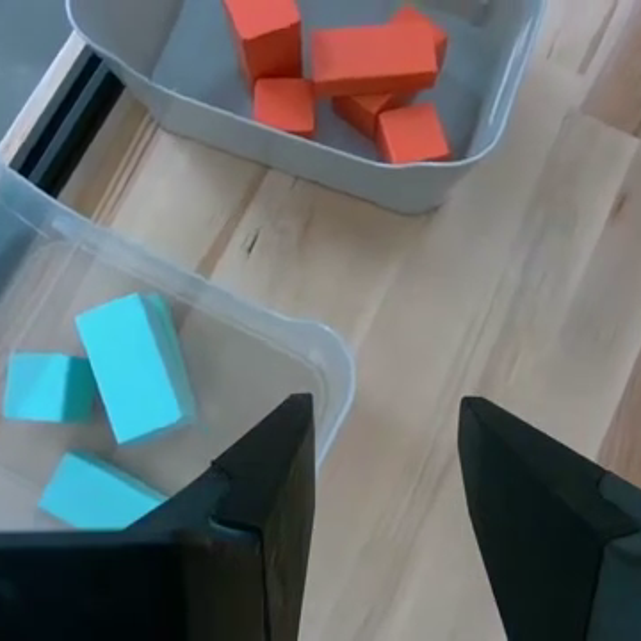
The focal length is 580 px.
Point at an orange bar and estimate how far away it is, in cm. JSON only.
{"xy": [376, 59], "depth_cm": 27.5}
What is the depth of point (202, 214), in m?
0.31
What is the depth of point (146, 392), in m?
0.24
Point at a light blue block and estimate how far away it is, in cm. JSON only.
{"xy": [48, 394], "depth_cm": 25.9}
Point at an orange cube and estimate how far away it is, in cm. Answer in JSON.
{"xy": [412, 136], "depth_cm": 28.6}
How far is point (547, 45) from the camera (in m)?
0.33
